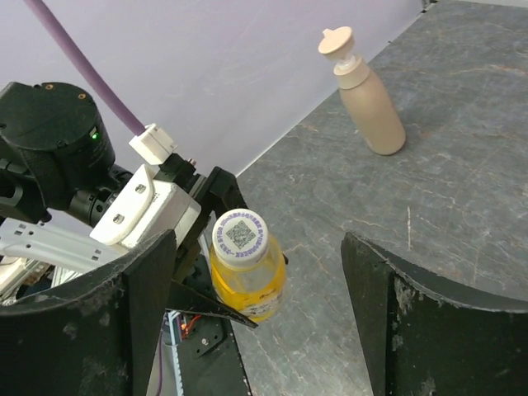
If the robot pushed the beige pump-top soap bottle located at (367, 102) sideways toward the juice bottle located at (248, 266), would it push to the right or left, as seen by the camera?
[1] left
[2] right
1
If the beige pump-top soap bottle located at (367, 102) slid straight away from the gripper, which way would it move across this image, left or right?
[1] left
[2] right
2
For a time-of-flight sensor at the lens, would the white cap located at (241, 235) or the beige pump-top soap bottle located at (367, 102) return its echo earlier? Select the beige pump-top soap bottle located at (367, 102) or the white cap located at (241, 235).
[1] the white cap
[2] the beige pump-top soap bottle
1
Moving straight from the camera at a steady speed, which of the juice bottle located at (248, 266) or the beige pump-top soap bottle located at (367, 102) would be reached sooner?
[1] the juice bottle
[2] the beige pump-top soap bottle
1
